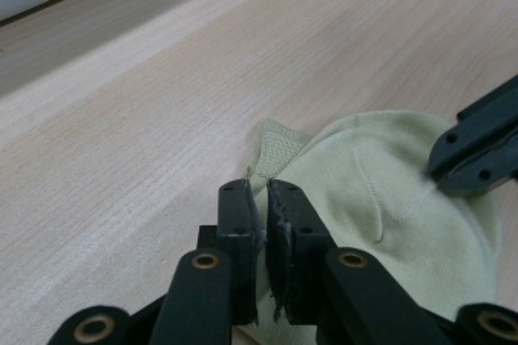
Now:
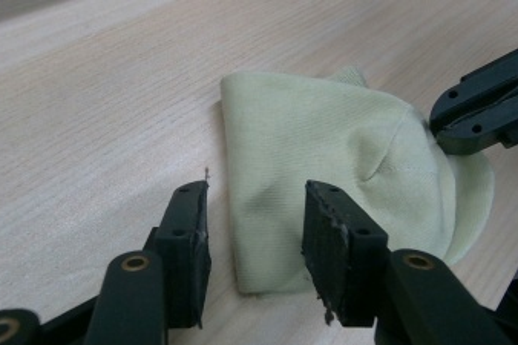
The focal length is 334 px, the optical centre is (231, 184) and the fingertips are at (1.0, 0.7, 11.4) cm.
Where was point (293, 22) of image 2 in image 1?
[257, 71]
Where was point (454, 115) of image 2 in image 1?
[455, 161]
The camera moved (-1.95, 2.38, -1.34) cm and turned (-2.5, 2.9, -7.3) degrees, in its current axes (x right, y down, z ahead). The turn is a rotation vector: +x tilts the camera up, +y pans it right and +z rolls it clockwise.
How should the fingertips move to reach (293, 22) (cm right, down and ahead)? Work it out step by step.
Match in image 1: (257, 71)
Lens distortion: small
With the camera's turn undone = (257, 71) rotated by (2.5, -2.9, 7.3) degrees = (256, 58)
Shift in x = 256 - 293 = -37 px
Pixels from centre = 256 - 231 = 25 px
Depth = (focal length * move right - pixels from centre * move ahead) / shift = (334 * (-1.95) - 25 * (-1.34)) / (-37) = (-651.3 - (-33.5)) / (-37) = -617.8 / (-37) = 16.7 cm
Right of the camera = (x - centre x) * depth / focal length = (293 - 231) * 16.7 / 334 = 3.1 cm
Down from the camera = (y - centre y) * depth / focal length = (22 - 184) * 16.7 / 334 = -8.1 cm
Offset = (right, down, depth) - fingertips = (3.1, -8.1, 16.7) - (1.0, 0.7, 11.4) = (2.1, -8.8, 5.3) cm
Would the fingertips close on that exact spot? no
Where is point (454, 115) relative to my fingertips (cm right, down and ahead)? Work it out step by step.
Match in image 1: (455, 161)
Lens distortion: small
With the camera's turn undone = (455, 161) rotated by (2.5, -2.9, 7.3) degrees = (434, 174)
Shift in y = 174 - 115 = 59 px
Pixels from centre = 174 - 184 = -10 px
Depth = (focal length * move down - pixels from centre * move ahead) / shift = (334 * 2.38 - (-10) * (-1.34)) / 59 = (794.92 - 13.4) / 59 = 781.52 / 59 = 13.2 cm
Right of the camera = (x - centre x) * depth / focal length = (454 - 231) * 13.2 / 334 = 8.8 cm
Down from the camera = (y - centre y) * depth / focal length = (115 - 184) * 13.2 / 334 = -2.7 cm
Offset = (right, down, depth) - fingertips = (8.8, -2.7, 13.2) - (1.0, 0.7, 11.4) = (7.8, -3.4, 1.8) cm
Would the fingertips close on that exact spot? no
